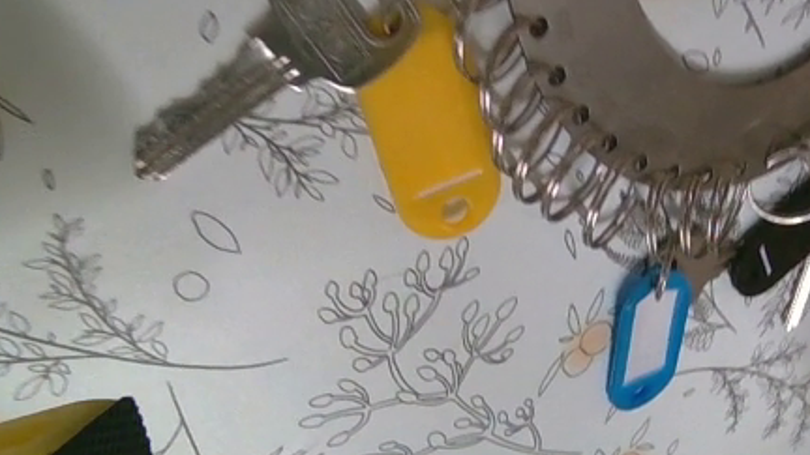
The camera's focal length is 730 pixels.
Would sliding the blue tag near (x=629, y=396) a little leftward in the image bring it nearer to the yellow tag near (x=420, y=109)?
Yes
Trading the positions of the yellow tag near (x=420, y=109) and the blue tag near (x=629, y=396), which of them, the blue tag near (x=629, y=396) or the yellow tag near (x=420, y=109), moves to the right?
The yellow tag
Does the blue tag near (x=629, y=396) miss out on being the less distant of it and the yellow tag near (x=420, y=109) from the lens?
Yes
When a scanner sweeps this picture from top to bottom, does it reach the blue tag near (x=629, y=396) later than the yellow tag near (x=420, y=109)?
Yes
